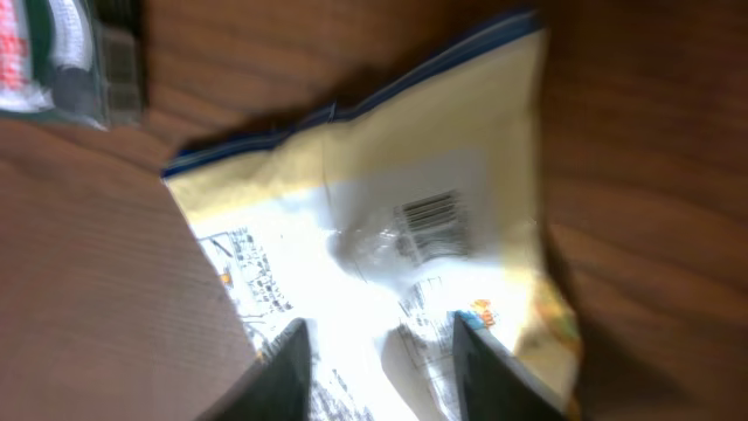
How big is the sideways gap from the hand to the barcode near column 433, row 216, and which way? 0.022 m to the right.
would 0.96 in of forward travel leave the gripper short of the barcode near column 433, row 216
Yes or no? Yes.
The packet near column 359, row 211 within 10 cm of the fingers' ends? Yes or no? Yes.
